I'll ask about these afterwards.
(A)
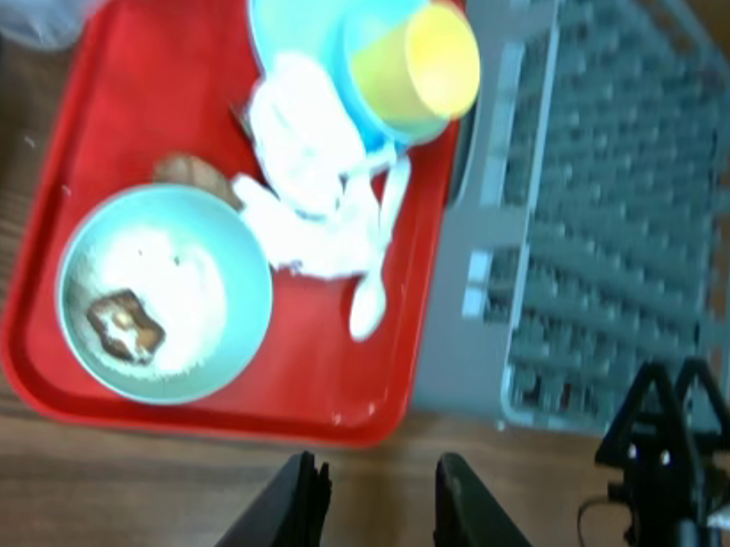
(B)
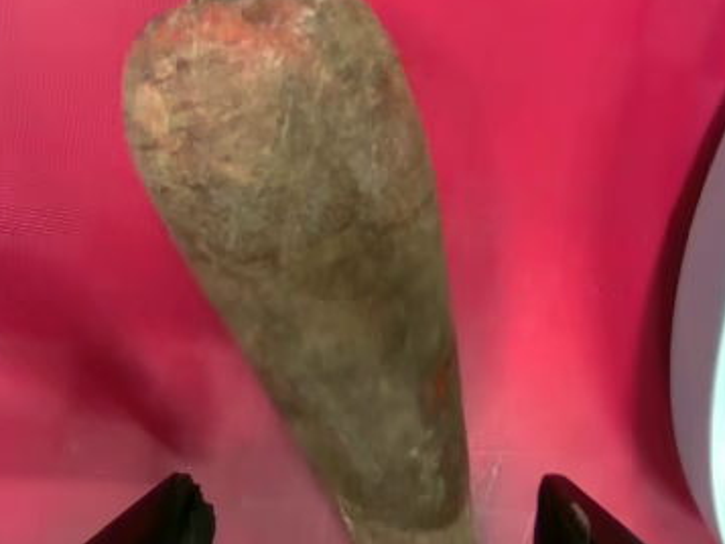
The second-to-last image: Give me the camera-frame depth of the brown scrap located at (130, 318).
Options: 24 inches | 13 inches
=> 13 inches
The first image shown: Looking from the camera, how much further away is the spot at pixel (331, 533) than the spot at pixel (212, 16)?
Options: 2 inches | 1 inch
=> 2 inches
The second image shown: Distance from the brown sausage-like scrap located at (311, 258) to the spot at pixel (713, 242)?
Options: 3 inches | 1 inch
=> 3 inches
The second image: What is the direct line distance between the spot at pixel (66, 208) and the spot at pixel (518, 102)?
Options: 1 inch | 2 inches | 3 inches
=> 3 inches
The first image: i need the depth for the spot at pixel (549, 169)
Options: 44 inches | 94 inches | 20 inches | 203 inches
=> 20 inches
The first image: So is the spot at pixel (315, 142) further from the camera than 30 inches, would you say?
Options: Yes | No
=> No
